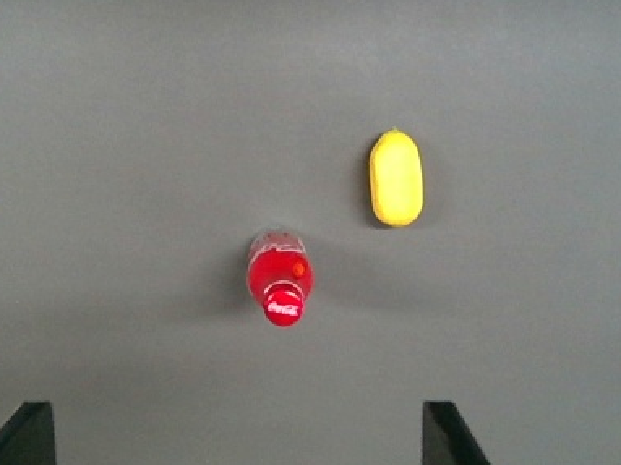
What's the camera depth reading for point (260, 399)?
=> Roughly 63.5 cm.
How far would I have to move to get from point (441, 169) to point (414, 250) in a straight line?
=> It comes to 8.4 cm.
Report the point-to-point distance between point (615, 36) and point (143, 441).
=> Straight line: 61.1 cm.
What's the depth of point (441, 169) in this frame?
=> The camera is 61.3 cm from point (441, 169).
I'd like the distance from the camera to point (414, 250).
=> 62.4 cm or so.
